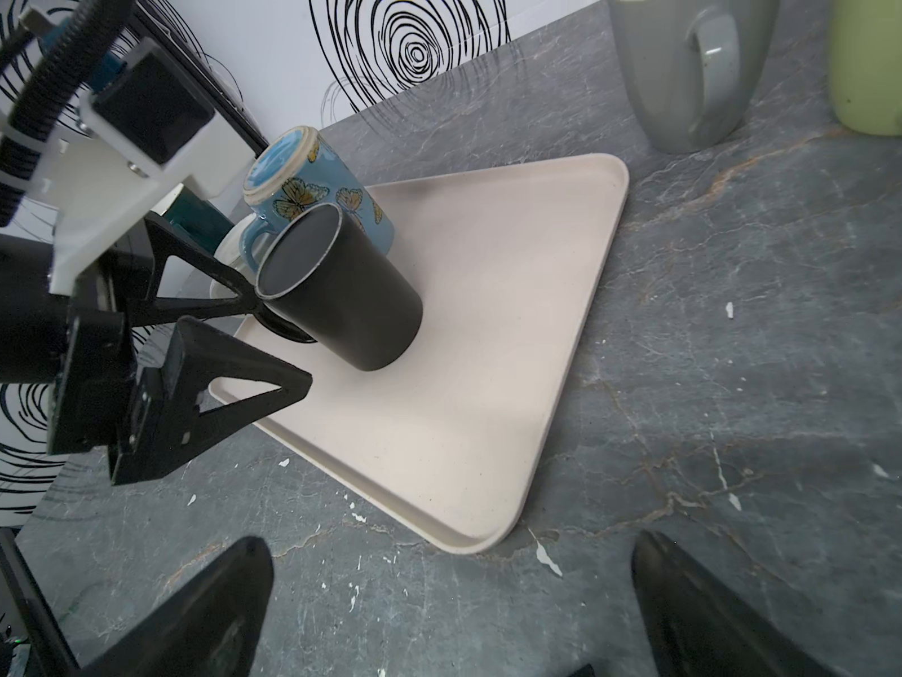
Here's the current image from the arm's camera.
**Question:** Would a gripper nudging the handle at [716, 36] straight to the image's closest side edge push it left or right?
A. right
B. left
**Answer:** A. right

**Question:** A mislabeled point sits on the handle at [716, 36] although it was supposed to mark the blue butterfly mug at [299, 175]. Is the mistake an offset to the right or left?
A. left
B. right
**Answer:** B. right

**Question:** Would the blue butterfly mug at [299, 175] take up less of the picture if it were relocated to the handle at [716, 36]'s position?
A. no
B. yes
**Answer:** A. no

